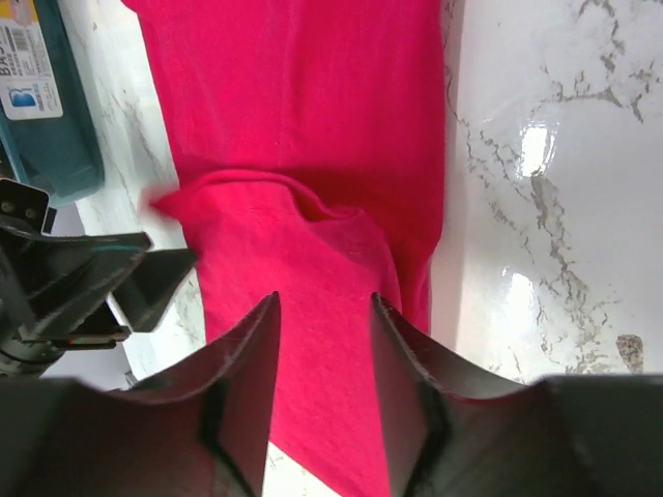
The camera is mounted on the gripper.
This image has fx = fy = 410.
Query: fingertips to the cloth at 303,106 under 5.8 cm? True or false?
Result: False
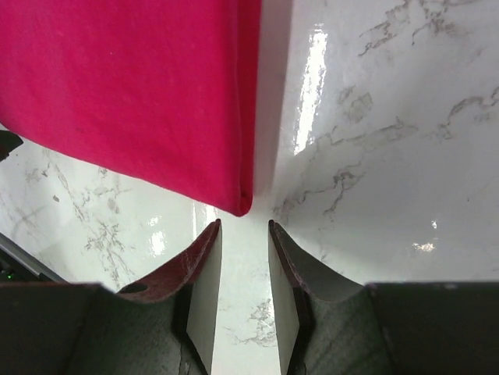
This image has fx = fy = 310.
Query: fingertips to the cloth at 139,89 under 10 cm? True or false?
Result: True
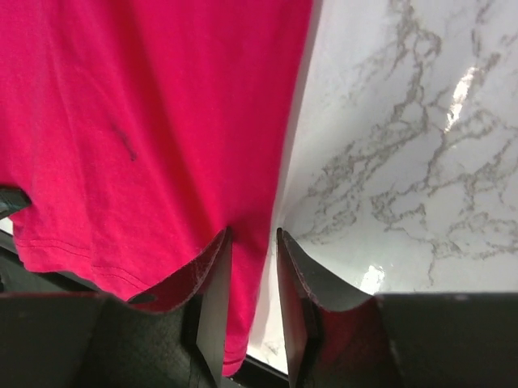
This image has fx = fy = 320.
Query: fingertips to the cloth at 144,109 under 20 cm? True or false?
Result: True
